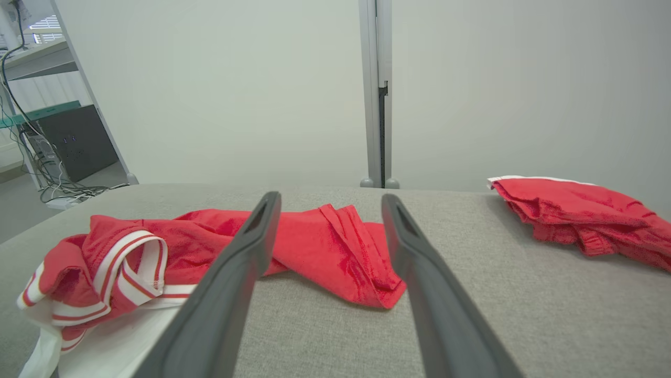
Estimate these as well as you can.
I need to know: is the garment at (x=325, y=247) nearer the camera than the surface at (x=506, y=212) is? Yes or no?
yes
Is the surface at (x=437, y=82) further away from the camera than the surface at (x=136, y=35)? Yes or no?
no
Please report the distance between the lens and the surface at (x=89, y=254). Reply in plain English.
The surface at (x=89, y=254) lies at roughly 0.195 m from the camera.
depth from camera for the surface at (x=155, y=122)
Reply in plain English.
The surface at (x=155, y=122) has a depth from the camera of 0.849 m.
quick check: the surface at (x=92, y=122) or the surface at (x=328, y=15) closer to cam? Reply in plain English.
For the surface at (x=92, y=122) versus the surface at (x=328, y=15), closer to the camera is the surface at (x=328, y=15).
